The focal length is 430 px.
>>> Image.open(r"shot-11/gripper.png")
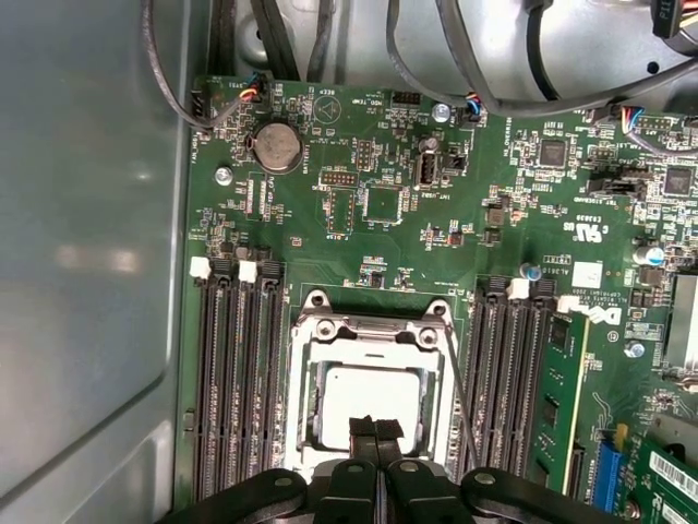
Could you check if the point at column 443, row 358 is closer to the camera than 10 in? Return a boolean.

true

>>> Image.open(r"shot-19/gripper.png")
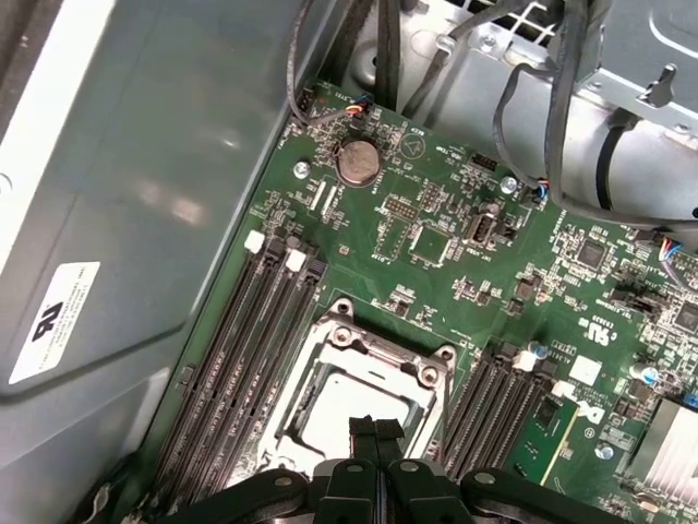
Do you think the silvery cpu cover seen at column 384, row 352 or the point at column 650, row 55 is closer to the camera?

the point at column 650, row 55

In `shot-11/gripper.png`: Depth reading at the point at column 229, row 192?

around 7.7 in

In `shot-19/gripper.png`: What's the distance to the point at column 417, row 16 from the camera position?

around 8.8 in

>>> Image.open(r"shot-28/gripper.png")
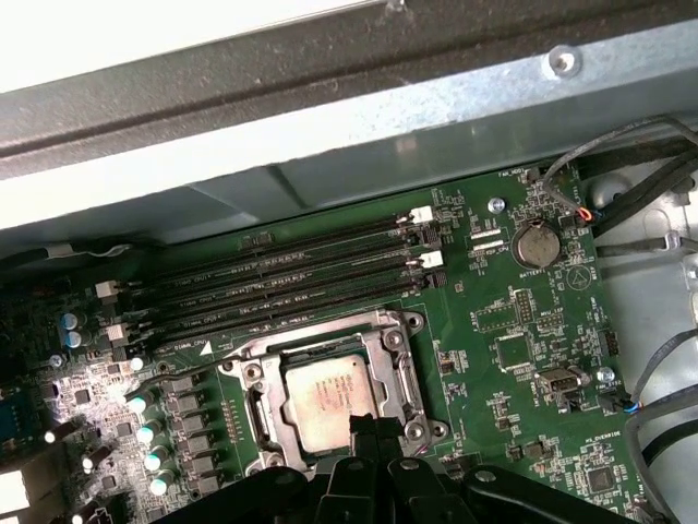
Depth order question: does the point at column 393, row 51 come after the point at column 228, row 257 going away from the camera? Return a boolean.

false

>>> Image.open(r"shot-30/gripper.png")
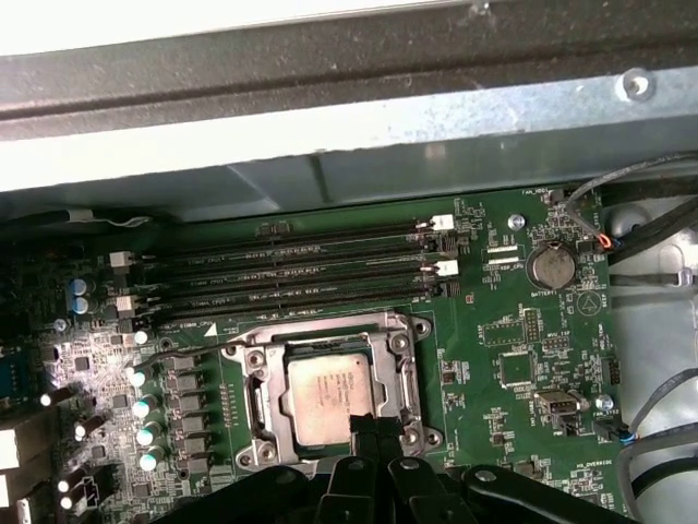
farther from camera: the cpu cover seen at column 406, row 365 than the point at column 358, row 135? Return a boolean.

true

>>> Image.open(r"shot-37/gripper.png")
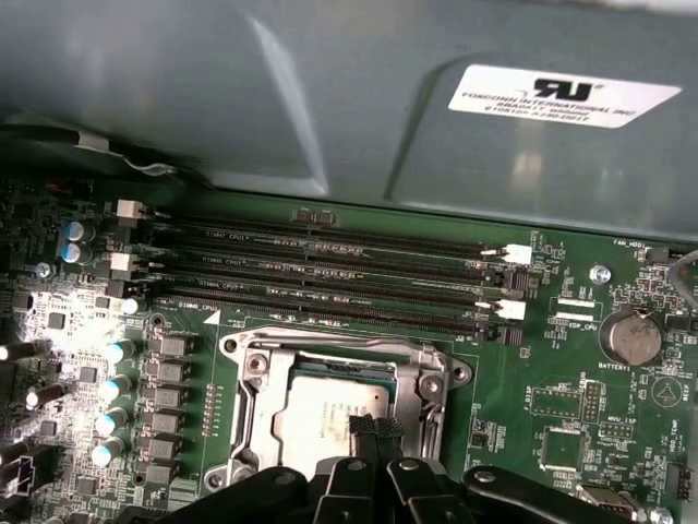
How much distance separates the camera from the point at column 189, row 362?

around 7.0 in

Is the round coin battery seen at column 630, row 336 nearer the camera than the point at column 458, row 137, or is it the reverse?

the point at column 458, row 137

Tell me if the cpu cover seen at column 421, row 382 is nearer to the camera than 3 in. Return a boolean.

false

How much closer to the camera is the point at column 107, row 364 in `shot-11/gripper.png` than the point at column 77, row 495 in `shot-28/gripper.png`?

2.7 in

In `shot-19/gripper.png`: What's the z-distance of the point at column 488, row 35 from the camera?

around 8.5 in

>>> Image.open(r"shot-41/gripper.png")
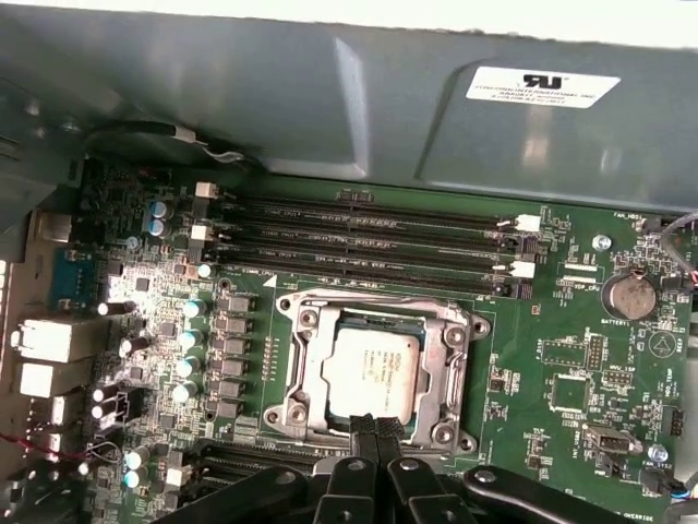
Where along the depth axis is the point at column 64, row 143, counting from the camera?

around 6.8 in

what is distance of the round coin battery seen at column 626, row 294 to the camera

around 7.7 in

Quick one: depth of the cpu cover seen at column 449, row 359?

around 8.0 in

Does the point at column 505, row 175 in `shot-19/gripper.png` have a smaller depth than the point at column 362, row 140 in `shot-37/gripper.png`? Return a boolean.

false

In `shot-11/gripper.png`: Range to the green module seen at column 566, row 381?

around 6.9 in

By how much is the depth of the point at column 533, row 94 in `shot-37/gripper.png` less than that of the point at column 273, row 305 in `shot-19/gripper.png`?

5.6 in

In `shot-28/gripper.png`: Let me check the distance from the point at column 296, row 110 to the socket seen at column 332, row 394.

around 6.5 in

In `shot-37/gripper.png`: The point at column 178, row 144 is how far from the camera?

around 5.4 in

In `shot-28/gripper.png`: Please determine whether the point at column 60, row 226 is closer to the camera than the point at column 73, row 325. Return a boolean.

true

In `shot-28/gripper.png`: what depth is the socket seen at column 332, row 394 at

around 8.1 in

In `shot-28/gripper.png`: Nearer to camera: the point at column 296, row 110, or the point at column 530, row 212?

the point at column 296, row 110

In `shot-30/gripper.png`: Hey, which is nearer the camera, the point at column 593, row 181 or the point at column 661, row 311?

the point at column 593, row 181

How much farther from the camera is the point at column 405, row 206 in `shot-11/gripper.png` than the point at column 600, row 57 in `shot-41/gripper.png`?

4.4 in

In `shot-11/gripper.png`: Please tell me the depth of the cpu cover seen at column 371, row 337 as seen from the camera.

around 7.7 in

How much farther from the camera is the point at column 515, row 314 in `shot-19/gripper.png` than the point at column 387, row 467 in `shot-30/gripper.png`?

4.0 in

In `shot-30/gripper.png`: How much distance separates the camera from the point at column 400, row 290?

around 8.3 in

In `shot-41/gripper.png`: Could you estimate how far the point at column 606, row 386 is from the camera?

around 7.9 in

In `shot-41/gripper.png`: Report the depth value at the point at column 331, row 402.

around 8.0 in

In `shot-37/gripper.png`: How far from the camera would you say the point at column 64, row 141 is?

around 5.1 in

